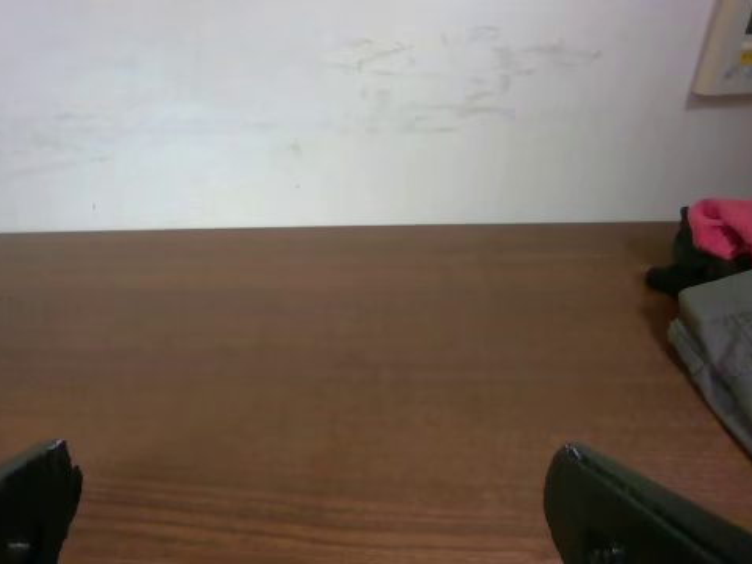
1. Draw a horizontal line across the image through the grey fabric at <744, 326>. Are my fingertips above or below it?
Below
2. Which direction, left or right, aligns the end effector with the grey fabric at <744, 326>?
Right
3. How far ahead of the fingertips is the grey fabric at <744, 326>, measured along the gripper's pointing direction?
230 mm
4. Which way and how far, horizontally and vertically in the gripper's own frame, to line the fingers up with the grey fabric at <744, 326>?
Right by 295 mm and down by 100 mm
